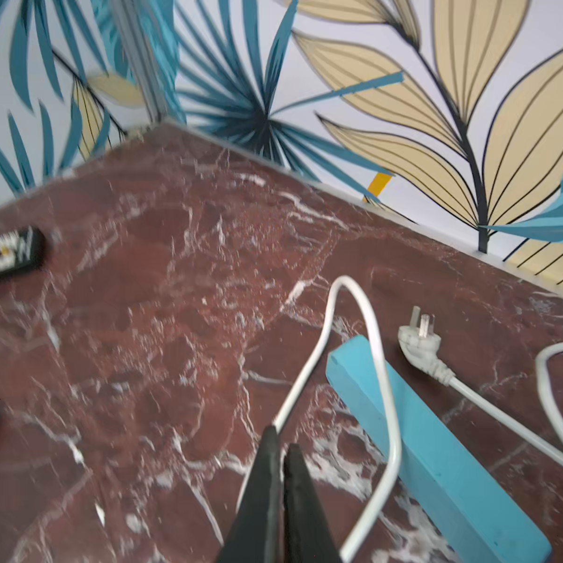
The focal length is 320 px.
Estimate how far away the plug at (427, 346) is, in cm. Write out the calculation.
Real span ≈ 3.1 cm
Edge pixels: (405, 355), (440, 342)
Apparent span = √((440 − 405)² + (355 − 342)²) = 37 px
Distance from the camera = focal length × real span ÷ apparent span = 320 × 3.1 ÷ 37 = 26.8 cm
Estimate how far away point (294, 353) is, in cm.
30.7
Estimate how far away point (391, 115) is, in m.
0.376
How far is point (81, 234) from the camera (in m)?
0.440
